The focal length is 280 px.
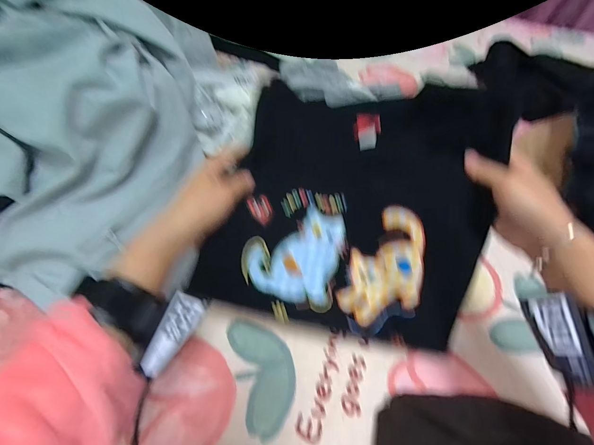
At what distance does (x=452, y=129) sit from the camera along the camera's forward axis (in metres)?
0.322

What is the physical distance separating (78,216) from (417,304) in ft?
1.431

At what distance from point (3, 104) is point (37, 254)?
0.601 ft

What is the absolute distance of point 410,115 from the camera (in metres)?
0.351

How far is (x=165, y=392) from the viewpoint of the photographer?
1.091 ft

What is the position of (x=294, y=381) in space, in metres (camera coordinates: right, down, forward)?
(-0.003, 0.201, 0.348)

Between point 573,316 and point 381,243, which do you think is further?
point 381,243

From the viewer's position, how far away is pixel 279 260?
326 millimetres

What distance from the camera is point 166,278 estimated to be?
0.250 metres

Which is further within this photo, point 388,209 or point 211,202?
point 388,209

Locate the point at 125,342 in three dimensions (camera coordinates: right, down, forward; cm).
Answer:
(-13.5, 9.5, 21.7)

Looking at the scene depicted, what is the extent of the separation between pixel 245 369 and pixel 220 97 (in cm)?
51.8

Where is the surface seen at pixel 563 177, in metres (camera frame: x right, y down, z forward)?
(0.449, -0.075, 0.465)

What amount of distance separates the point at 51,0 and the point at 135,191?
1.108 feet

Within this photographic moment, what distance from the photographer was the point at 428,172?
354 millimetres

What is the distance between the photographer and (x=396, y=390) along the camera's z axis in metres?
0.340

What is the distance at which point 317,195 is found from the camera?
0.337 metres

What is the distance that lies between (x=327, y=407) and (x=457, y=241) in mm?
255

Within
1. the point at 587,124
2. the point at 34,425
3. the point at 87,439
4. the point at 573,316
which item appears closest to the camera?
the point at 34,425

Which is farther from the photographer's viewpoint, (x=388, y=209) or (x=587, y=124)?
(x=587, y=124)

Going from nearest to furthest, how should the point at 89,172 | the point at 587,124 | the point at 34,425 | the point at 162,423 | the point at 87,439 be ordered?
the point at 34,425 → the point at 87,439 → the point at 162,423 → the point at 89,172 → the point at 587,124

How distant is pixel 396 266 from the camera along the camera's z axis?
12.88 inches

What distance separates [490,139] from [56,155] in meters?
0.513
